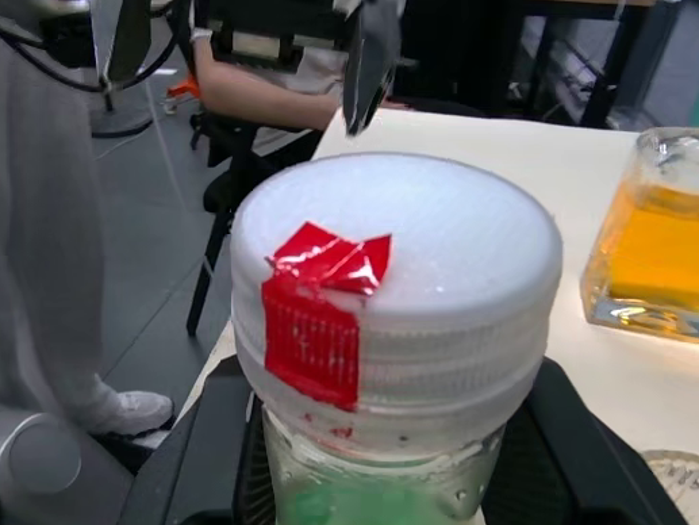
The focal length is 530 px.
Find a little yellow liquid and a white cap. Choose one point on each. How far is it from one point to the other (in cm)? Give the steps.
Little yellow liquid: pixel (667, 274), depth: about 32.4 cm
White cap: pixel (450, 218), depth: about 6.2 cm
Gap in the image plane: about 19.9 cm
Depth gap = 32.4 - 6.2 = 26.2 cm
Total distance = sqrt(gap in the image plane^2 + depth gap^2) = sqrt(19.9^2 + 26.2^2) = 32.9 cm
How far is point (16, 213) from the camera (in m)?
0.697
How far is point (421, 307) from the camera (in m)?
0.052
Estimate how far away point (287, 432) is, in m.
0.066
